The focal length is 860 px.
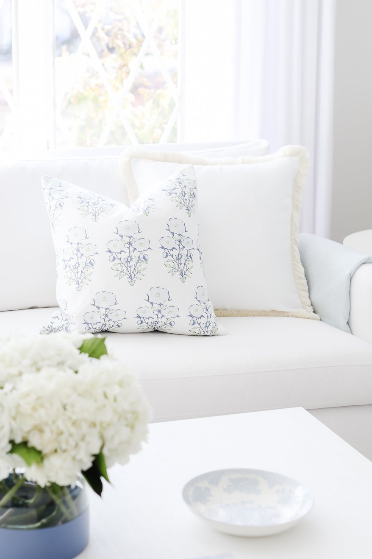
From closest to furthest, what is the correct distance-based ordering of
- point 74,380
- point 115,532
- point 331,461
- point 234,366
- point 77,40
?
1. point 74,380
2. point 115,532
3. point 331,461
4. point 234,366
5. point 77,40

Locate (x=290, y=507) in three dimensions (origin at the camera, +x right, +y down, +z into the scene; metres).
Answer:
(0.15, 0.33, 1.24)

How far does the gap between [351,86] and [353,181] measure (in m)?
0.37

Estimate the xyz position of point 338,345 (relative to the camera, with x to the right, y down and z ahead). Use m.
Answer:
(0.37, 0.16, 2.08)

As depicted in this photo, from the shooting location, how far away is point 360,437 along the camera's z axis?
2076 millimetres

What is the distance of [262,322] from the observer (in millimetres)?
2224

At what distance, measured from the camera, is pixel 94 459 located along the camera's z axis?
106cm

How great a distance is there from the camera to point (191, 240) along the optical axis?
6.95 feet

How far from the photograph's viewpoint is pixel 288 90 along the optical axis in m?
3.17

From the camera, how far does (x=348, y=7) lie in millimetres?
3359

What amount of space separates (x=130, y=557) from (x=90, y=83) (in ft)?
7.54

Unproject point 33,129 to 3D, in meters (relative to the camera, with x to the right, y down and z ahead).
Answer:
(-0.54, -0.53, 3.09)

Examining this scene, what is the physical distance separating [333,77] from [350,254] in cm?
118

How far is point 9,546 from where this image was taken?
3.55 feet

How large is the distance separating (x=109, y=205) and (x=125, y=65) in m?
1.23

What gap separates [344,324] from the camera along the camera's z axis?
7.32ft

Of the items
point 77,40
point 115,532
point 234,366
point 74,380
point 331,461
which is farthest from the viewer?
point 77,40

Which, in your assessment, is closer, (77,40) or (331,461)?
(331,461)

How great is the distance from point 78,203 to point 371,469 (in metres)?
1.03

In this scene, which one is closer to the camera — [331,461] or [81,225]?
[331,461]

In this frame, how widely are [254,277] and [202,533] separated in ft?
3.74

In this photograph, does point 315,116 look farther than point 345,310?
Yes

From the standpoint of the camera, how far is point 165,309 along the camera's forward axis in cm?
205
